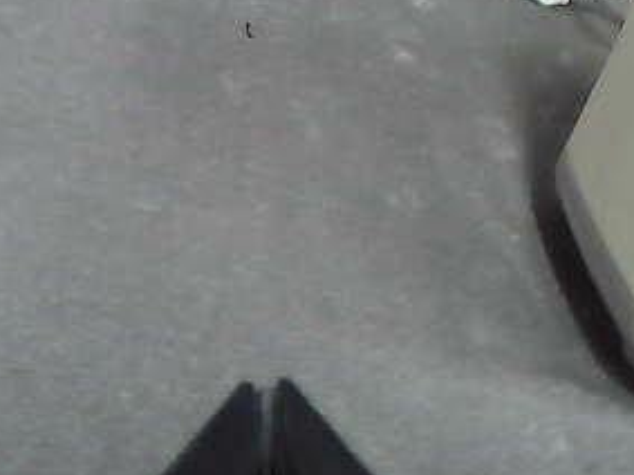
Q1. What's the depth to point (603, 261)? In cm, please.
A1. 34.3 cm

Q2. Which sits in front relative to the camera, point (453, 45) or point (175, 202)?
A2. point (175, 202)

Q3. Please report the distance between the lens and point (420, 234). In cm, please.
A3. 37.8 cm

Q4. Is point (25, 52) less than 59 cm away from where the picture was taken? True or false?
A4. true

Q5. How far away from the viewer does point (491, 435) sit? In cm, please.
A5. 30.6 cm

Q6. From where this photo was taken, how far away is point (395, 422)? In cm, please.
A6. 29.9 cm

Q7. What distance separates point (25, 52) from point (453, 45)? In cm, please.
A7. 22.2 cm

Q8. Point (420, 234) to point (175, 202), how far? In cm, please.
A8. 9.1 cm

